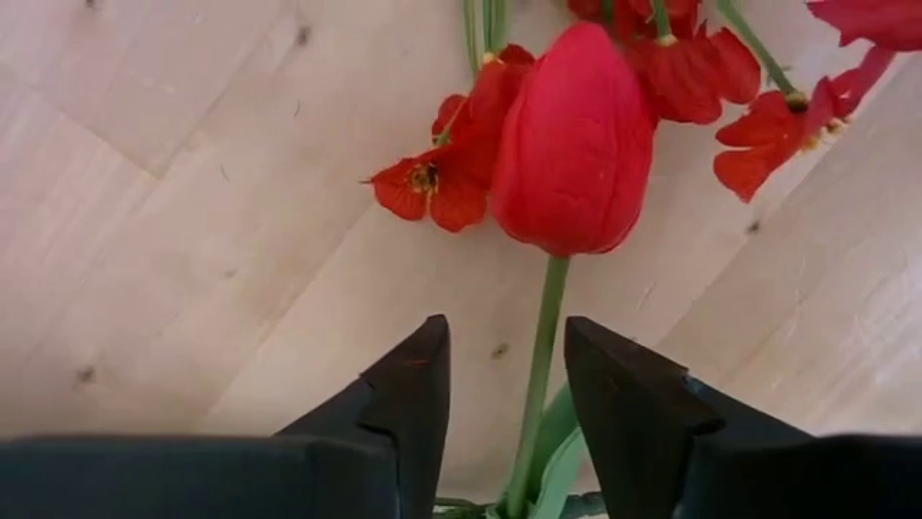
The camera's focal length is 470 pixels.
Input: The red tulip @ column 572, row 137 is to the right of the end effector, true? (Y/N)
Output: Y.
